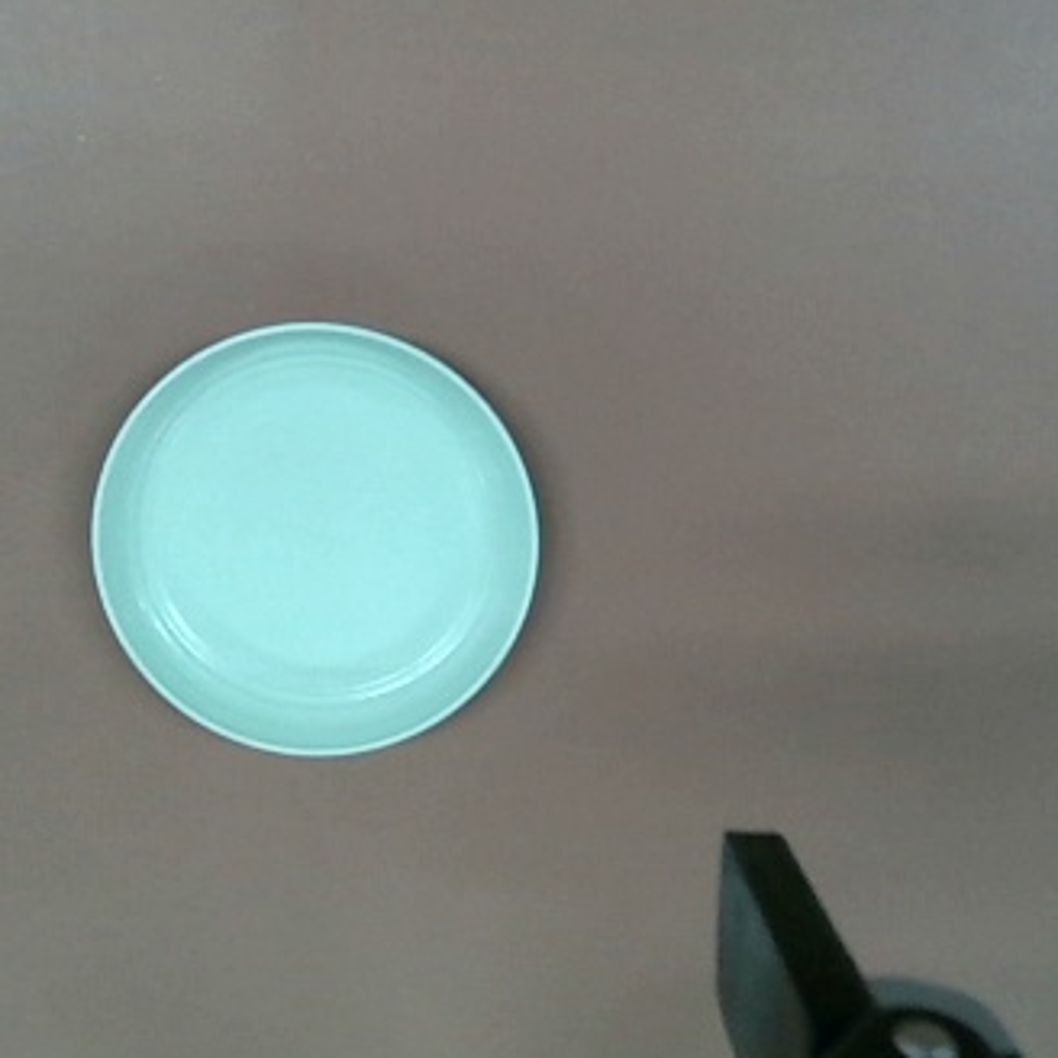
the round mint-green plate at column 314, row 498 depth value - 57.4 centimetres
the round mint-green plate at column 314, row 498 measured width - 19.9 centimetres
